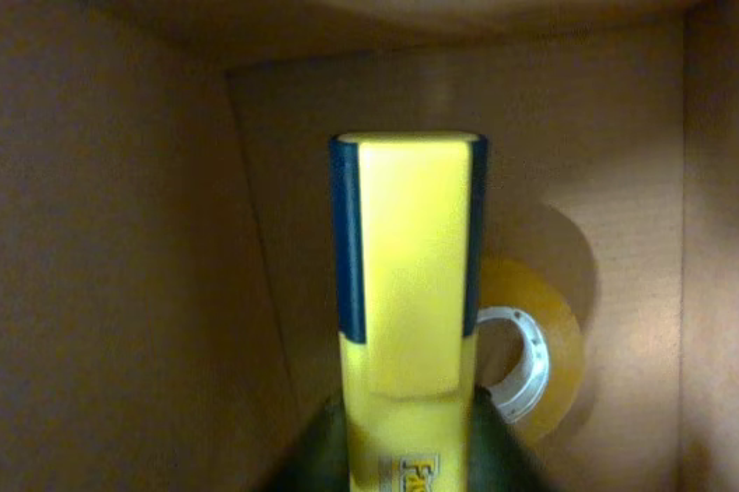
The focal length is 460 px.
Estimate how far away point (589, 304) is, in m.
0.148
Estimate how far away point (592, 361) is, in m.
0.153
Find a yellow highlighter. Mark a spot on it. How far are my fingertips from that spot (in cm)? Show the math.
Where the fingertips would meet: at (409, 416), depth ≈ 9.5 cm
Yellow highlighter: at (406, 175), depth ≈ 6.3 cm
Forward = object depth − fingertip depth = 6.3 − 9.5 = -3.2 cm
Right of the fingertips ≈ 0.0 cm
Down from the fingertips ≈ -4.5 cm
Distance = √(forward² + right² + down²) = √((-3.2)² + 0.0² + (-4.5)²) = 5.5 cm
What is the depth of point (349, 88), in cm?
13.0
